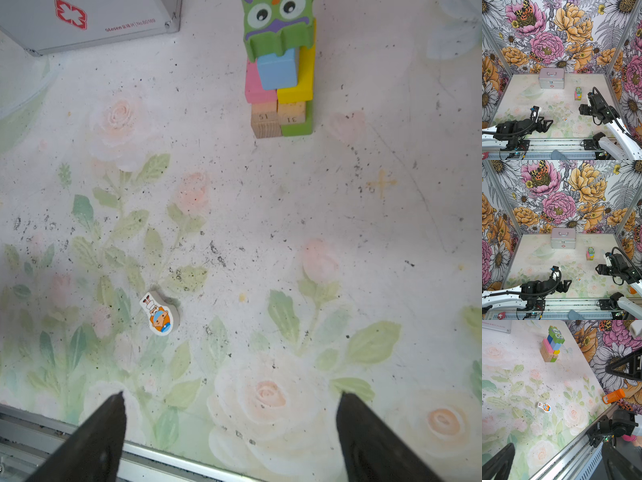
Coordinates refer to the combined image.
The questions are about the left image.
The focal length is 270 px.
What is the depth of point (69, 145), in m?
0.380
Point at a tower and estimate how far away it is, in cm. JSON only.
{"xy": [280, 66], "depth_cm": 20.9}
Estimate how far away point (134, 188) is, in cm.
34.3
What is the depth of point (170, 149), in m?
0.331
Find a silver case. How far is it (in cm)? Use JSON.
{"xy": [71, 20], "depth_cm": 33.8}
